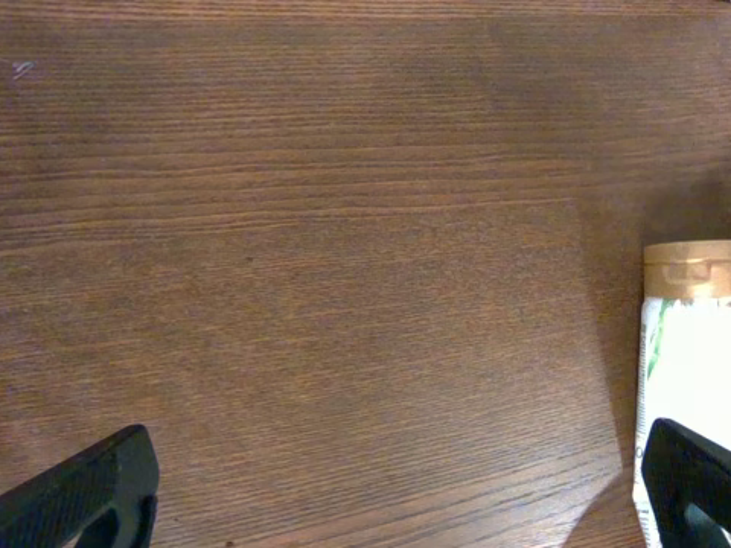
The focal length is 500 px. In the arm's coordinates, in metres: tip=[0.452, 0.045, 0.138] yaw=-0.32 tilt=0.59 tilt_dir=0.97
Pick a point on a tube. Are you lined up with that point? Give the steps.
Tube: pixel (699, 366)
Going straight down, the gripper lands at: (344, 375)
Error right in the picture ≈ 0.162 m
Error up in the picture ≈ 0.006 m
Picture right, in the arm's axes = (cos(yaw), sin(yaw)) = (cos(-0.32), sin(-0.32)) = (0.949, -0.315)
Picture up, in the arm's axes = (-sin(yaw), cos(yaw)) = (0.315, 0.949)
Move = error right · picture right + error up · picture up = 0.162 · (0.949, -0.315) + 0.006 · (0.315, 0.949) = (0.156, -0.045) m
New position = tip + move = (0.452, 0.045) + (0.156, -0.045) = (0.608, 0.000) m
Distance to move = √(0.156² + (-0.045)²) = 0.162 m
Lined up (within 0.02 m)? 0.162 ≥ 0.02, so no
